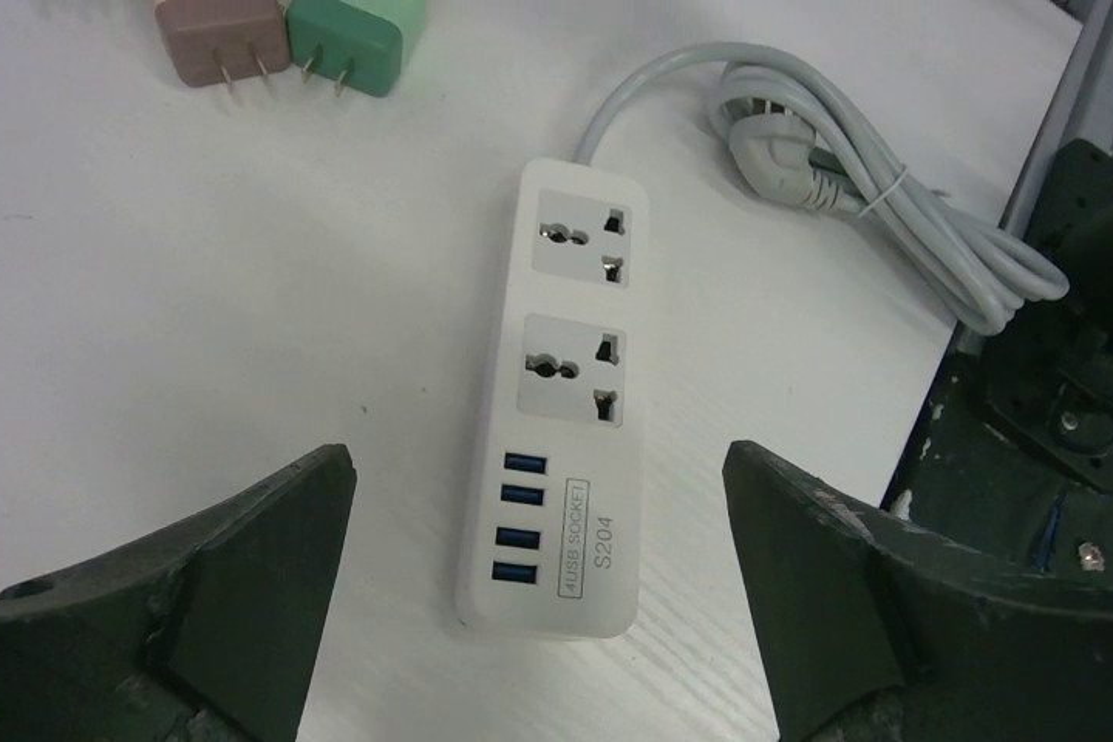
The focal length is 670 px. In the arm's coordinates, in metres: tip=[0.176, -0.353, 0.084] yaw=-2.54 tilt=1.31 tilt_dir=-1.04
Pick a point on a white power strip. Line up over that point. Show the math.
White power strip: pixel (552, 521)
Spot straight below the gripper: (503, 502)
Offset right in the image ≈ 0.014 m
Offset up in the image ≈ -0.005 m
Image right, in the arm's axes = (cos(yaw), sin(yaw)) = (cos(-2.54), sin(-2.54)) = (-0.824, -0.566)
Image up, in the arm's axes = (-sin(yaw), cos(yaw)) = (0.566, -0.824)
Move = offset right × image right + offset up × image up = 0.014 × (-0.824, -0.566) + (-0.005) × (0.566, -0.824) = (-0.014, -0.004) m
New position = tip + move = (0.176, -0.353) + (-0.014, -0.004) = (0.162, -0.357) m
Length of the move = √((-0.014)² + (-0.004)²) = 0.015 m
Already lined up (within 0.02 m)? 0.015 < 0.02, so yes
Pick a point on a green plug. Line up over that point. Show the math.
Green plug: pixel (356, 34)
Spot straight below the gripper: (503, 502)
Offset right in the image ≈ -0.058 m
Offset up in the image ≈ 0.172 m
Image right, in the arm's axes = (cos(yaw), sin(yaw)) = (cos(-2.54), sin(-2.54)) = (-0.824, -0.566)
Image up, in the arm's axes = (-sin(yaw), cos(yaw)) = (0.566, -0.824)
Move = offset right × image right + offset up × image up = -0.058 × (-0.824, -0.566) + 0.172 × (0.566, -0.824) = (0.145, -0.109) m
New position = tip + move = (0.176, -0.353) + (0.145, -0.109) = (0.321, -0.462) m
Length of the move = √(0.145² + (-0.109)²) = 0.181 m
Already lined up (within 0.02 m)? 0.181 ≥ 0.02, so no
